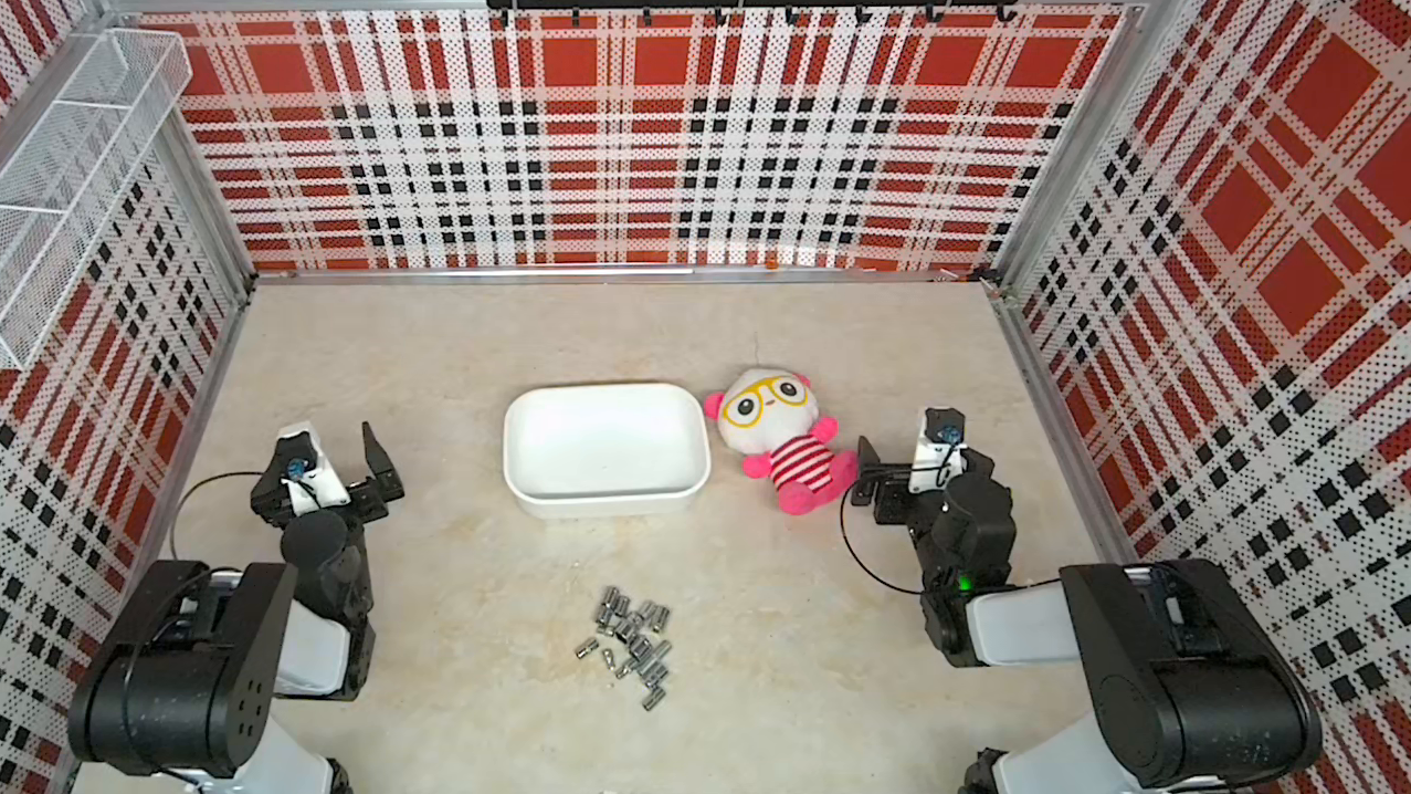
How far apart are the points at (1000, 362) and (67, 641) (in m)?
1.203
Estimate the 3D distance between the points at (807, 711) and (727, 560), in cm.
17.7
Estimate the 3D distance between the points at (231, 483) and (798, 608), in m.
0.708
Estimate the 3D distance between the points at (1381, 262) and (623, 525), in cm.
74.8
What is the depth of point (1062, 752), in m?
0.574
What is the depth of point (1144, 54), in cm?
95.4
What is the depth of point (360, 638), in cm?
72.3
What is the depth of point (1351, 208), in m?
0.712
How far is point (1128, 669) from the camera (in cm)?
47.1
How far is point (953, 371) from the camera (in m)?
1.126
